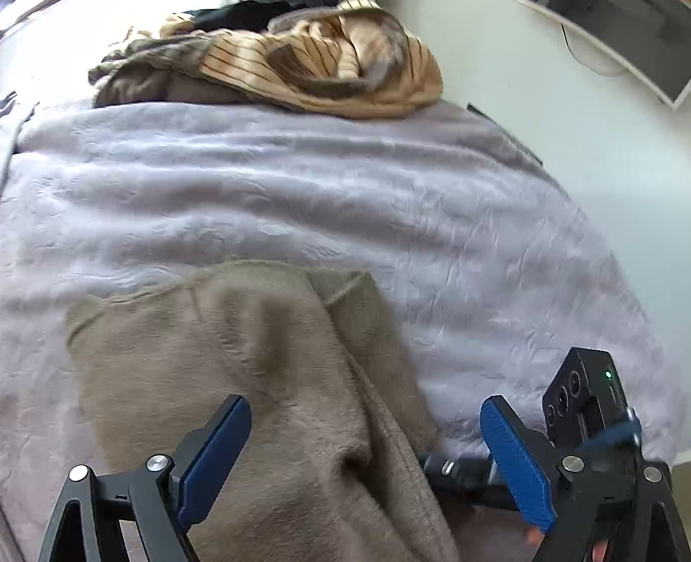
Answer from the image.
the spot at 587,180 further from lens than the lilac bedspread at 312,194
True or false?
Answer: true
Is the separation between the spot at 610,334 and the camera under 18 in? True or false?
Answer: true
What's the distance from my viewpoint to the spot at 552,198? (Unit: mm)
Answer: ~351 mm
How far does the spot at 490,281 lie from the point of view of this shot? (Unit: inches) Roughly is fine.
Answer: ~11 in
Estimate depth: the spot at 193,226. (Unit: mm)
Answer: ~244 mm
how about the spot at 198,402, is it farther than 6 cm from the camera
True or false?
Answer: true
